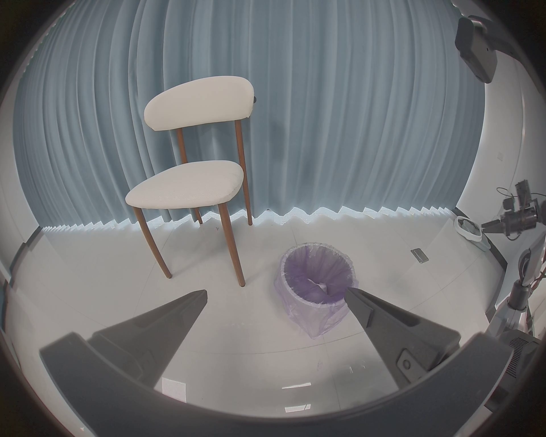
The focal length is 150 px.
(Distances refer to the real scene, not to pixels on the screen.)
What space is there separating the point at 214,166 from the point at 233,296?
539 millimetres

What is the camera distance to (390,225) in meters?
0.96

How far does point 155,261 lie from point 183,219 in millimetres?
365

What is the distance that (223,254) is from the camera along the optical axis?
29.53 inches

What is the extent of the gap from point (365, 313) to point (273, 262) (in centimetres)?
67.9

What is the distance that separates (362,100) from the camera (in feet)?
1.92

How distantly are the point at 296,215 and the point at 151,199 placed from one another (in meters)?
0.87

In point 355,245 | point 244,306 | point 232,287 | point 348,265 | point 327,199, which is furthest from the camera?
point 327,199

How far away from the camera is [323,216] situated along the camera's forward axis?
41.16 inches

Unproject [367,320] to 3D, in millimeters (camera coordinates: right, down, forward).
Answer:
(53, 56, 63)

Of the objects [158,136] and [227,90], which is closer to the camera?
[227,90]

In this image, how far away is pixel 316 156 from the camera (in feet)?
2.52

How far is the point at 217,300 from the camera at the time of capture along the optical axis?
55.0 cm

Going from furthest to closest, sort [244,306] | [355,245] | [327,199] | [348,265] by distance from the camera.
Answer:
1. [327,199]
2. [355,245]
3. [244,306]
4. [348,265]

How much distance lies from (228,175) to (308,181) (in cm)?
58.6

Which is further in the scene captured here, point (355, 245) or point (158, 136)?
point (355, 245)

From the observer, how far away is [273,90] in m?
0.59

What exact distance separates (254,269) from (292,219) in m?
0.46

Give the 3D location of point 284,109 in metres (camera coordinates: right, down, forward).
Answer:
(0.056, -0.519, 0.598)

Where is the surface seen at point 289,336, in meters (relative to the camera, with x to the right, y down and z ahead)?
(0.062, 0.426, 0.447)

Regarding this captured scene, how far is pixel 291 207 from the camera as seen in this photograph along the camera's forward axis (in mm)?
1024

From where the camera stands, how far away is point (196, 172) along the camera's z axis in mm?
487

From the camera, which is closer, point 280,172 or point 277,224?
point 280,172
